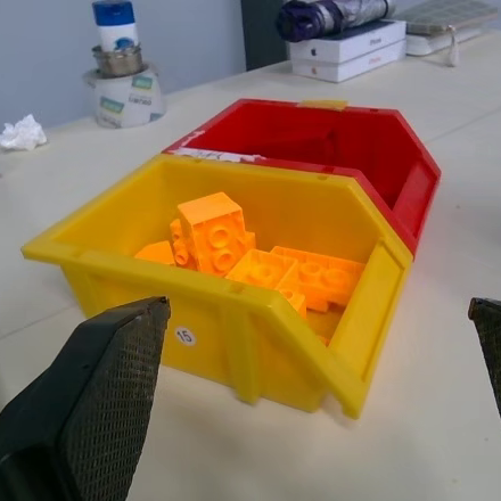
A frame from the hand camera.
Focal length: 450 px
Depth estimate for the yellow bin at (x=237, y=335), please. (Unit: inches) It's roughly 7.5in from the lens.
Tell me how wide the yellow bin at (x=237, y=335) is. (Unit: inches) roughly 6.9in
